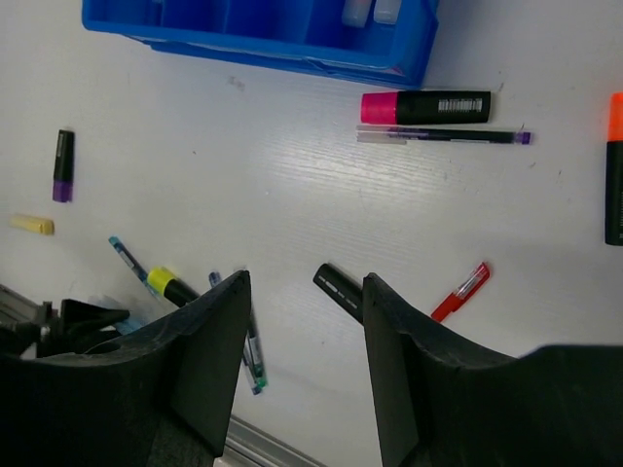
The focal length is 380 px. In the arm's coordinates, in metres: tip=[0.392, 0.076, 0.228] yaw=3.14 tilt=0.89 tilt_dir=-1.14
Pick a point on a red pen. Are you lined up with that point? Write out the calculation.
Red pen: at (481, 274)
Where the gripper would land, going straight down: (425, 234)
Error right in the picture ≈ 0.048 m
Error up in the picture ≈ -0.031 m
Picture right, in the arm's axes = (cos(yaw), sin(yaw)) = (cos(3.14), sin(3.14)) = (-1.000, 0.002)
Picture up, in the arm's axes = (-sin(yaw), cos(yaw)) = (-0.002, -1.000)
Move = error right × picture right + error up × picture up = 0.048 × (-1.000, 0.002) + (-0.031) × (-0.002, -1.000) = (-0.048, 0.031) m
Goal = tip + move = (0.392, 0.076) + (-0.048, 0.031) = (0.344, 0.107) m
Distance to move = √((-0.048)² + 0.031²) = 0.057 m
Lined up (within 0.02 m)? 0.057 ≥ 0.02, so no
